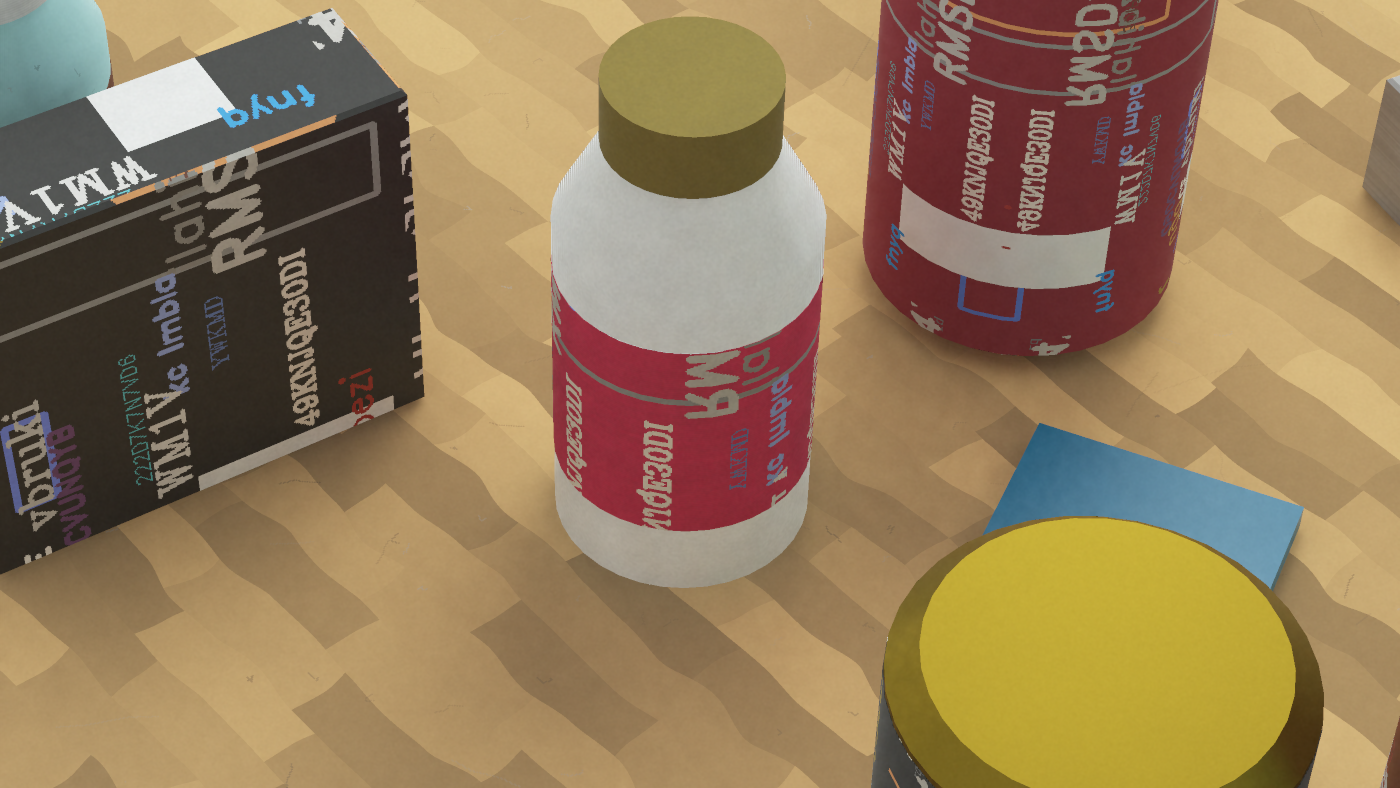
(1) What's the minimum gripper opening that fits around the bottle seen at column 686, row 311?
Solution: 45 mm
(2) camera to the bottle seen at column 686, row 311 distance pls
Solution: 521 mm
